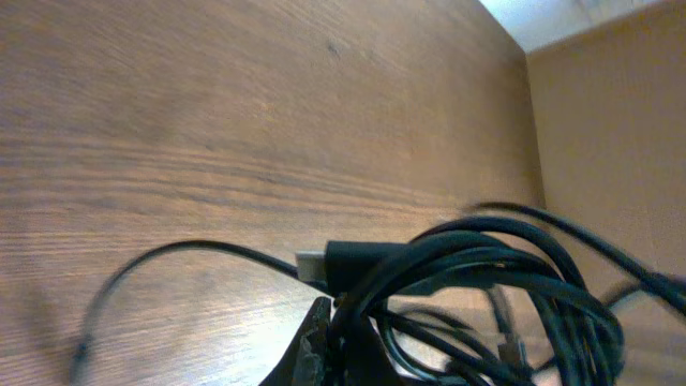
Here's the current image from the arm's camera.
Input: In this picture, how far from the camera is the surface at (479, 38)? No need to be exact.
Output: 65 centimeters.
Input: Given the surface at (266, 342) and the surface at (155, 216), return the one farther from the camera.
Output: The surface at (266, 342).
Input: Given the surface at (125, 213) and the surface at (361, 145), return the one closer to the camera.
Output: The surface at (125, 213).
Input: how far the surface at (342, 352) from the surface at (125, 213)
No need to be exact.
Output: 17 centimeters.
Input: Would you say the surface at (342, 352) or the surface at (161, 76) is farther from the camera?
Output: The surface at (161, 76).
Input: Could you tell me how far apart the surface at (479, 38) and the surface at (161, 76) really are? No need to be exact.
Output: 61 centimeters.
